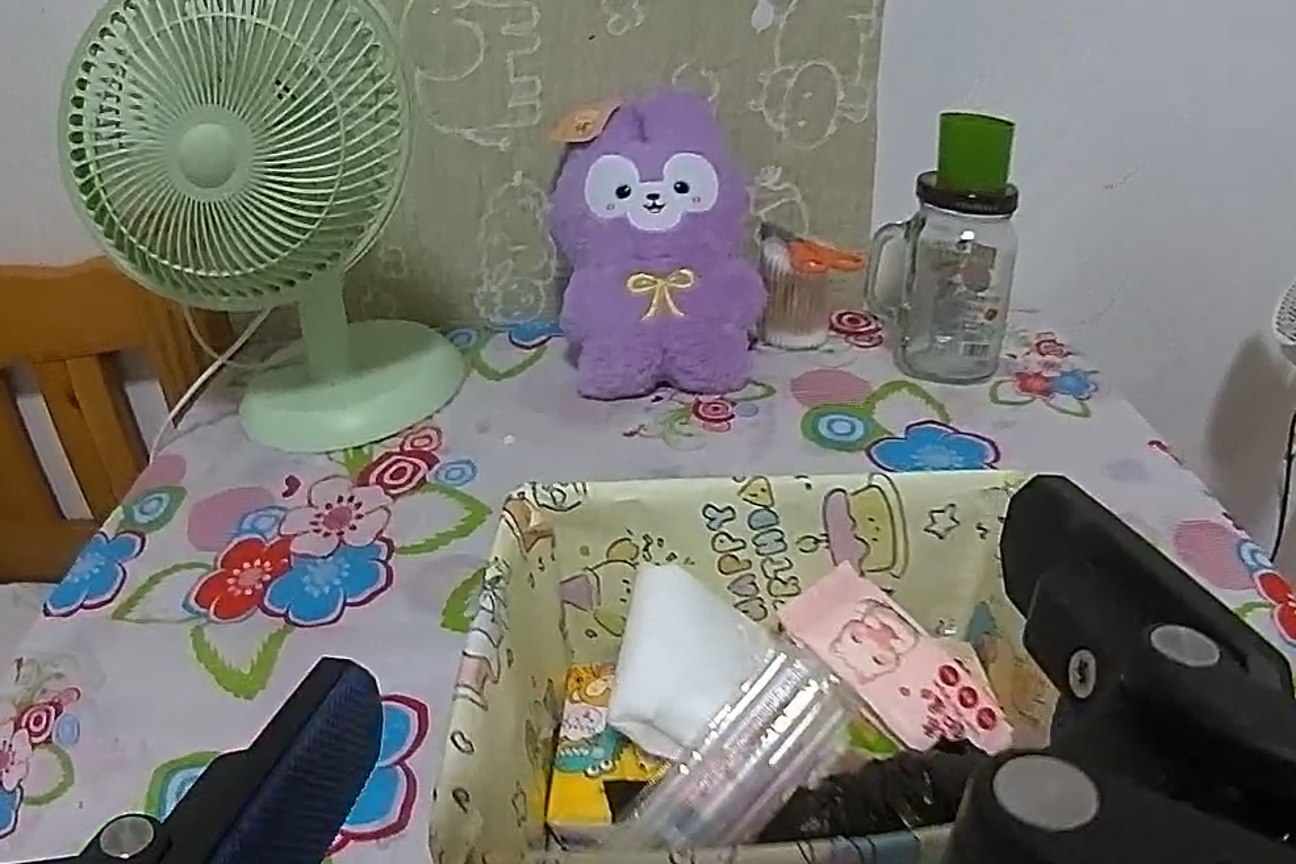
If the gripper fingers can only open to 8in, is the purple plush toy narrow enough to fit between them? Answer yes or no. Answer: Yes
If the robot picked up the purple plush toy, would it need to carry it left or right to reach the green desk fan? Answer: left
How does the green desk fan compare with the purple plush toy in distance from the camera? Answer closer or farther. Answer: closer
